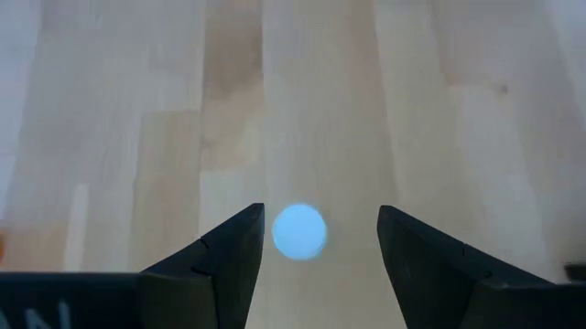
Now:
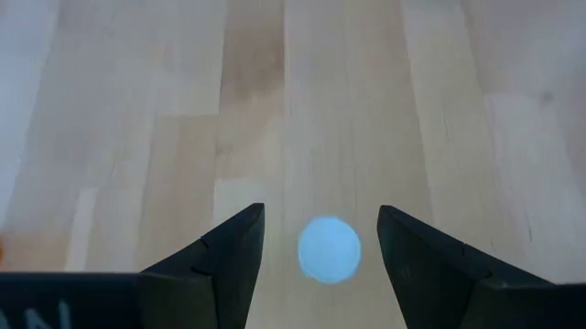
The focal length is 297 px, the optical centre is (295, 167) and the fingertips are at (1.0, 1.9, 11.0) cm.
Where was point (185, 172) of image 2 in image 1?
[172, 166]
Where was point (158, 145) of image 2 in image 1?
[146, 141]
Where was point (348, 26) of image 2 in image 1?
[322, 24]
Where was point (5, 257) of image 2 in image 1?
[7, 252]
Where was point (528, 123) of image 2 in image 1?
[486, 114]
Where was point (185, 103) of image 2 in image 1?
[169, 101]
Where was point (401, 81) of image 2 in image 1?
[370, 77]
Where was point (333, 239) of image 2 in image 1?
[304, 224]
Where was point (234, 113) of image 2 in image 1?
[216, 109]
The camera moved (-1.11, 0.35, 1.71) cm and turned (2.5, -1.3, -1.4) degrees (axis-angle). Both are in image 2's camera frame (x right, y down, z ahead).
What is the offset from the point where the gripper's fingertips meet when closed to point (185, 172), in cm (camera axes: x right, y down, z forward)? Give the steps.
Match in image 1: (172, 166)
Lens distortion: small
With the camera's turn undone = (172, 166) rotated by (-2.5, 1.3, 1.4) degrees = (180, 176)
Parallax in x = 180 - 185 = -5 px, too small to triangulate
Estimated depth ≈ 20.2 cm
Right of the camera = (x - centre x) * depth / focal length = (185 - 295) * 20.2 / 297 = -7.5 cm
Down from the camera = (y - centre y) * depth / focal length = (172 - 167) * 20.2 / 297 = 0.3 cm
From the fingertips = (right, down, depth) - fingertips = (-7.5, 0.3, 20.2) - (1.0, 1.9, 11.0) = (-8.5, -1.6, 9.2) cm
Would the fingertips close on that exact spot? no
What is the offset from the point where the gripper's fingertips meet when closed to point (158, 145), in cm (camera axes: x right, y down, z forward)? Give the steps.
Match in image 1: (146, 141)
Lens distortion: small
With the camera's turn undone = (146, 141) rotated by (-2.5, 1.3, 1.4) degrees = (155, 151)
Parallax in y = 151 - 145 = 6 px, too small to triangulate
Estimated depth ≈ 20.9 cm
Right of the camera = (x - centre x) * depth / focal length = (158 - 295) * 20.9 / 297 = -9.6 cm
Down from the camera = (y - centre y) * depth / focal length = (145 - 167) * 20.9 / 297 = -1.5 cm
From the fingertips = (right, down, depth) - fingertips = (-9.6, -1.5, 20.9) - (1.0, 1.9, 11.0) = (-10.6, -3.4, 9.9) cm
Would the fingertips close on that exact spot? no
